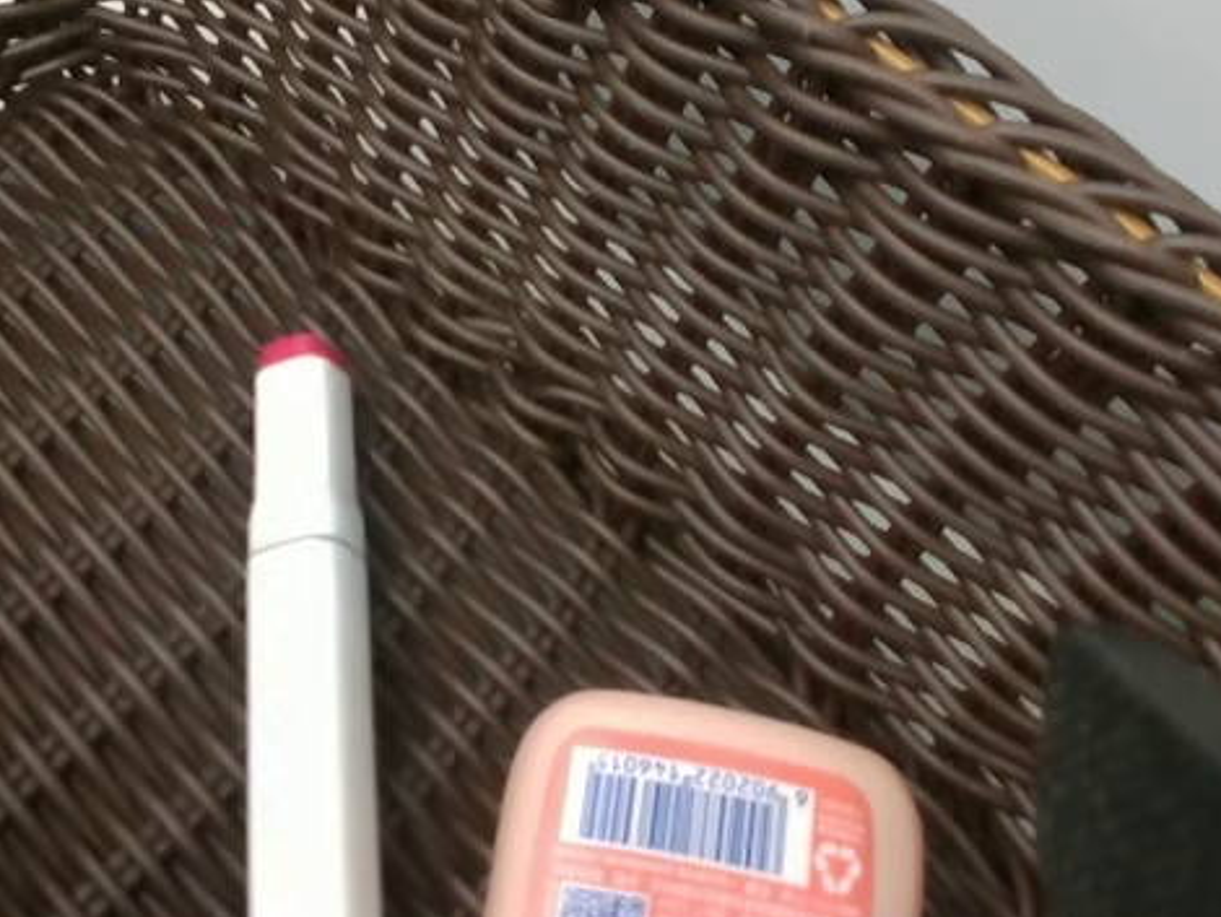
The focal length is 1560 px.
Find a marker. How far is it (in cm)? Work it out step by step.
Pixel: (313, 650)
Edge pixels: (246, 635), (370, 633)
Span in the image = √((370 − 246)² + (635 − 633)²) = 124 px
Actual span ≈ 1.8 cm
Depth = focal length × actual span ÷ span in the image = 1560 × 1.8 ÷ 124 = 22.6 cm
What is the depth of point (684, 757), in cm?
19.5
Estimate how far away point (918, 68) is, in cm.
19.3
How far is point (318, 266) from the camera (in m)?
0.280
